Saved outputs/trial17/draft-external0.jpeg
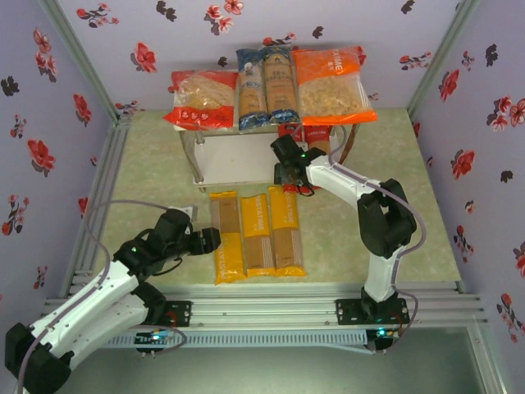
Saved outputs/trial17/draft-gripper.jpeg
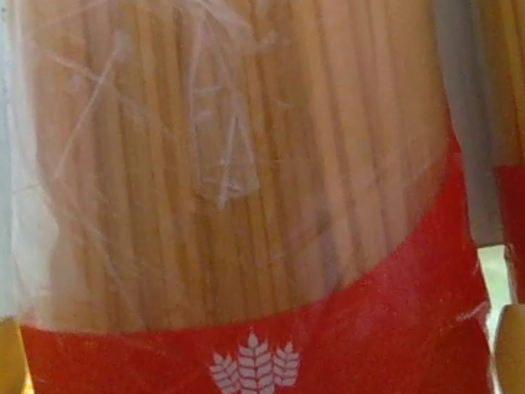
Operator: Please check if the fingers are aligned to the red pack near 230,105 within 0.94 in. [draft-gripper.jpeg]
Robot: No.
